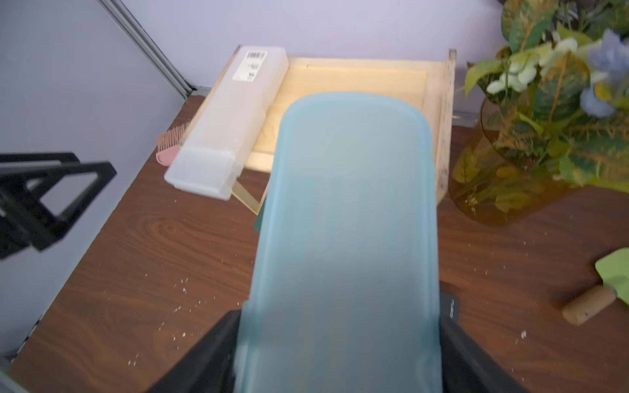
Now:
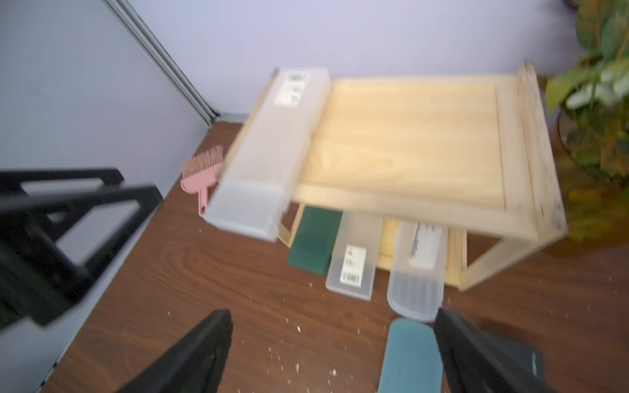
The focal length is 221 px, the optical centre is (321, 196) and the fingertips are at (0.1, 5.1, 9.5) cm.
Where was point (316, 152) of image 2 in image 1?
[270, 125]
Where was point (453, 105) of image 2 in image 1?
[390, 86]
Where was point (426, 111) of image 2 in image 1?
[367, 90]
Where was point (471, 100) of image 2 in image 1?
[406, 83]
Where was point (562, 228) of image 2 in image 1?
[445, 187]
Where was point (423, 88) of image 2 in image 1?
[368, 70]
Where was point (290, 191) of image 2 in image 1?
[243, 158]
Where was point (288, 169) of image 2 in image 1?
[240, 137]
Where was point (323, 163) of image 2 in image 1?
[276, 135]
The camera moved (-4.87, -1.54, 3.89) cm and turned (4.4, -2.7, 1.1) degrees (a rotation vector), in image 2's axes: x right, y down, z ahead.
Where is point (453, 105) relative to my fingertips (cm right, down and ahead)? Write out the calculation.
Match in image 1: (390, 86)
Lens distortion: small
With the camera's turn undone = (390, 86) rotated by (-4.4, 2.7, -1.1) degrees = (397, 104)
Shift in x = 397 - 453 = -56 px
Pixels from centre = 397 - 321 = 76 px
Depth = (focal length × move right - pixels from centre × move ahead) / shift = (221 × (-4.87) - 76 × 3.89) / (-56) = (-1076.27 - 295.64) / (-56) = -1371.91 / (-56) = 24.5 cm
Right of the camera ≈ 14.5 cm
Down from the camera ≈ -9.5 cm
Offset = (right, down, depth) - fingertips = (14.5, -9.5, 24.5) - (0.1, 5.1, 9.5) = (14.4, -14.6, 15.0) cm
Between the fingers? no
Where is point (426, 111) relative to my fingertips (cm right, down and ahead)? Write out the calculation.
Match in image 1: (367, 90)
Lens distortion: small
With the camera's turn undone = (367, 90) rotated by (-4.4, 2.7, -1.1) degrees = (374, 108)
Shift in x = 374 - 426 = -52 px
Pixels from centre = 374 - 321 = 53 px
Depth = (focal length × move right - pixels from centre × move ahead) / shift = (221 × (-4.87) - 53 × 3.89) / (-52) = (-1076.27 - 206.17) / (-52) = -1282.44 / (-52) = 24.7 cm
Right of the camera ≈ 11.7 cm
Down from the camera ≈ -9.0 cm
Offset = (right, down, depth) - fingertips = (11.7, -9.0, 24.7) - (0.1, 5.1, 9.5) = (11.6, -14.1, 15.2) cm
Between the fingers? no
